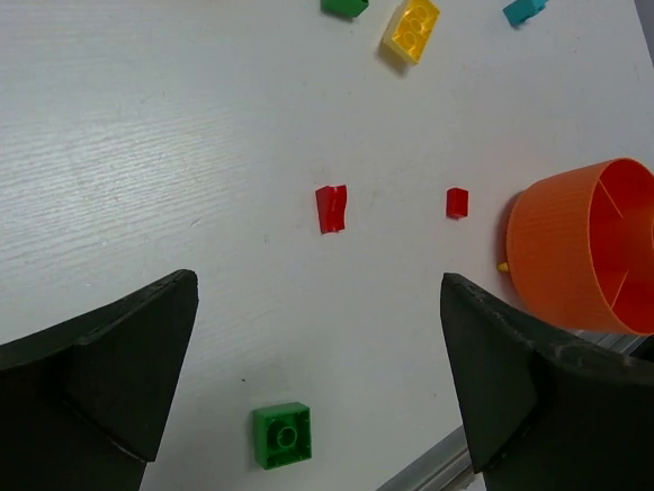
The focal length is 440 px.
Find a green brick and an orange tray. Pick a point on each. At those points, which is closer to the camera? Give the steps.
Green brick: at (281, 426), depth: about 27.2 cm
Orange tray: at (600, 242), depth: about 36.4 cm
Compare the depths: 27.2 < 36.4
Closer to the camera: green brick
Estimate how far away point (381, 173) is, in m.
0.361
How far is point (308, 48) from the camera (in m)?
0.341
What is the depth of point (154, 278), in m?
0.266
